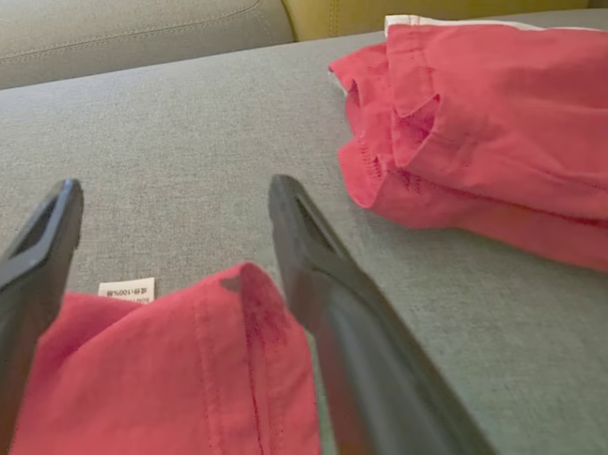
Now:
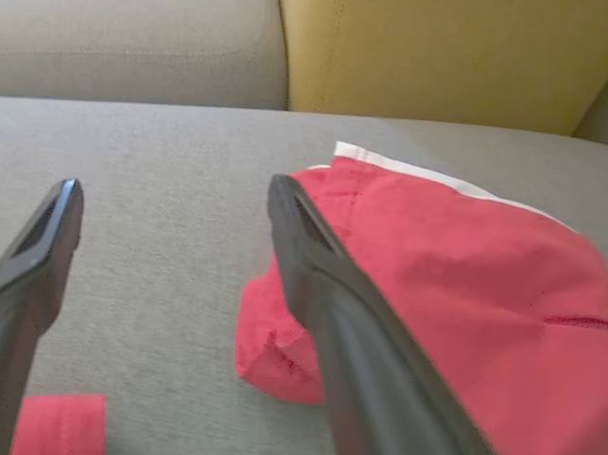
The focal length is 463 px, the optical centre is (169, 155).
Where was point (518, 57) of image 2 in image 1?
out of view
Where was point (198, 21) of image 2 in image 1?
out of view
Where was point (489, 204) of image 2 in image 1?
[551, 31]
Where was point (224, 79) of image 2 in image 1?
[235, 39]
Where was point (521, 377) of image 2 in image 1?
out of view
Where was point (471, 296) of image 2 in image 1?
[567, 101]
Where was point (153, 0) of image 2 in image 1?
out of view
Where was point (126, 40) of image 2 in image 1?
[132, 21]
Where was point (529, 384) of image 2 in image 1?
out of view
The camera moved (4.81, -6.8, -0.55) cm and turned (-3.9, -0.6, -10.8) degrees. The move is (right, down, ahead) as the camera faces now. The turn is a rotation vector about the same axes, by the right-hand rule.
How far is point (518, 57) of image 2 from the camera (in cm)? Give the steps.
Same point in image 1: out of view, so can't triangulate
Estimated depth ≈ 43.0 cm
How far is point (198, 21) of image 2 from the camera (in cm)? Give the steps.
Same point in image 1: out of view, so can't triangulate
Estimated depth ≈ 57.0 cm
